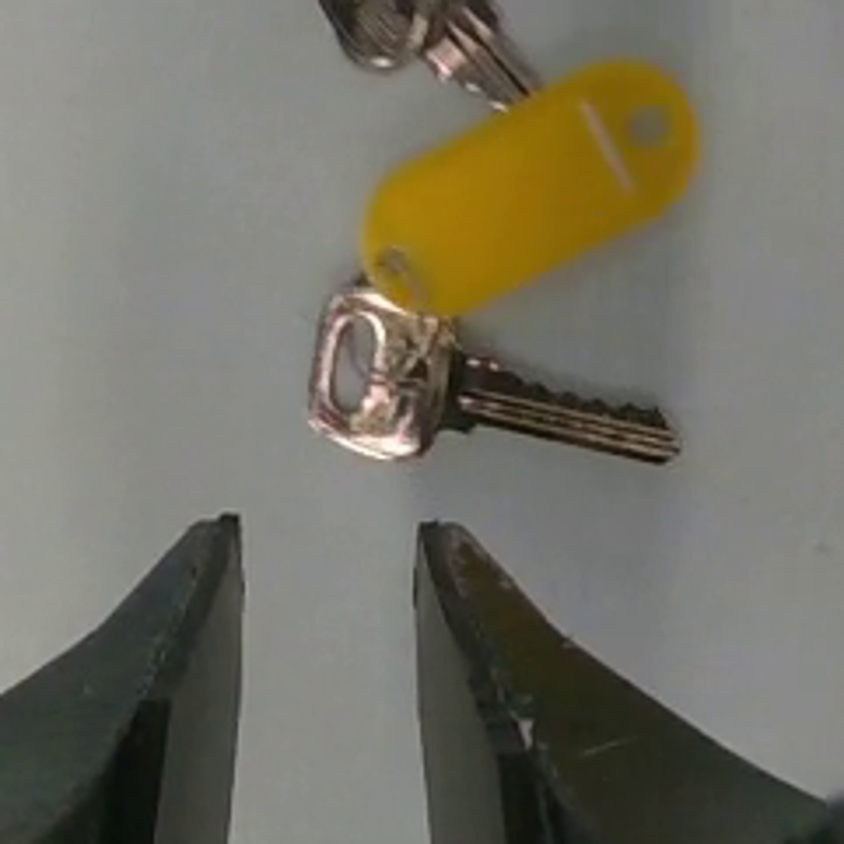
Pushing the yellow key at (590,159) leftward: does that bring it nearer the image centre?
yes
Suppose a fan blew on the yellow key at (590,159) from the side that faces the centre of the picture. Which way would it get pushed, right or left?
right
